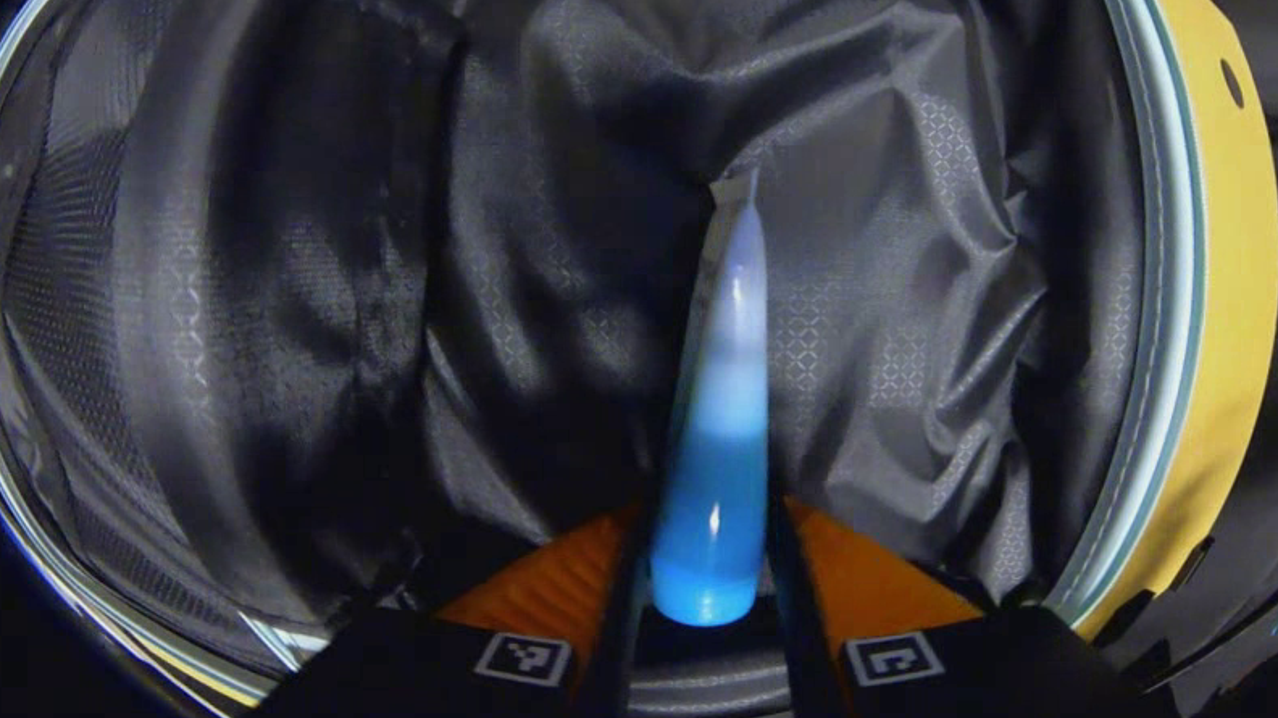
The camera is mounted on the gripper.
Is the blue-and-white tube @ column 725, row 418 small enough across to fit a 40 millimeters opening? Yes
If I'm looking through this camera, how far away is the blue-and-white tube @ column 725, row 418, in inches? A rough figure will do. 4 inches.
